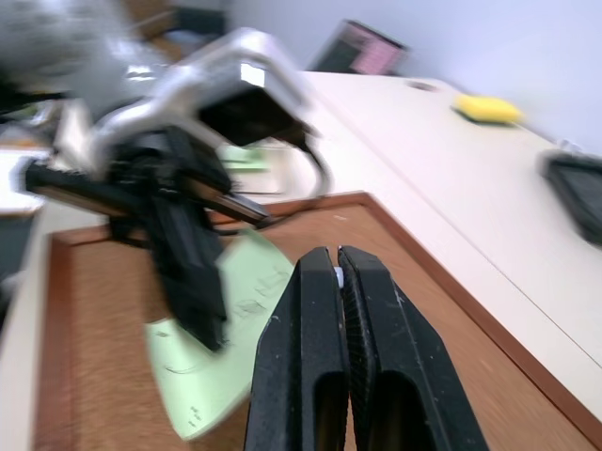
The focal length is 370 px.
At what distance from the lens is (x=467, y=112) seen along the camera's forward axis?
685mm

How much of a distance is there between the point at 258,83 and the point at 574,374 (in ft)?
0.938

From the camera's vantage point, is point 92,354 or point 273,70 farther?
point 92,354

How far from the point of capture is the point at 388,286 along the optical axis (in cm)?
7.4

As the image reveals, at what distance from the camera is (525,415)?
0.219m

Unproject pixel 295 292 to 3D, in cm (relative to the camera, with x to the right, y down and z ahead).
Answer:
(0.0, 1.4, 7.6)

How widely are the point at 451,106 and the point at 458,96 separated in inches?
3.14

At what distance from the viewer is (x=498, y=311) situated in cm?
29.5

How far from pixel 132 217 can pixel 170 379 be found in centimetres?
7.8

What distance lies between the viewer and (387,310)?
68 mm

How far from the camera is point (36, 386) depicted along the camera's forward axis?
18.5cm

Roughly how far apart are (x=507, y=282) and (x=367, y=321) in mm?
312

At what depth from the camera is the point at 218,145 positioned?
187mm

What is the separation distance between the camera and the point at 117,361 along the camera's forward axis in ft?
0.671

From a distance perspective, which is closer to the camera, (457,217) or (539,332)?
(539,332)

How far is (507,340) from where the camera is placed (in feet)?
0.865

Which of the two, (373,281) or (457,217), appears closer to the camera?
(373,281)

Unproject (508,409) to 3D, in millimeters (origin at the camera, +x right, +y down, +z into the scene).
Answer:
(127, 111, 220)

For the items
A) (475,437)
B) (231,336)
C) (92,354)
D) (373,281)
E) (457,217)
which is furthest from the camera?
(457,217)

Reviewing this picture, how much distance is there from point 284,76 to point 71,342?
0.186 metres

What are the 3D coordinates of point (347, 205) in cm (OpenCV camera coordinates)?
(5.1, -2.0, 37.4)

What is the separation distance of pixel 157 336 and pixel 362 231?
0.227 metres

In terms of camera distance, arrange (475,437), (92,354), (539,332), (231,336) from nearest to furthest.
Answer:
(475,437) < (231,336) < (92,354) < (539,332)
